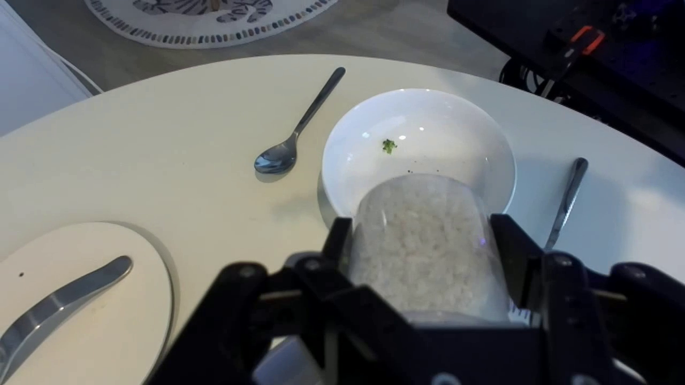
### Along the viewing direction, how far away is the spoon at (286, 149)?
17.2 in

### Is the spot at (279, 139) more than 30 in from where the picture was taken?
nope

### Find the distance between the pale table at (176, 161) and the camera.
17.9 in

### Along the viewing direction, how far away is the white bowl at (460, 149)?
16.2 in

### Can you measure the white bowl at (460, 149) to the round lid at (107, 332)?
15.0 in

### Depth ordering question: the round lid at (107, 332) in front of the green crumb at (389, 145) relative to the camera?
yep

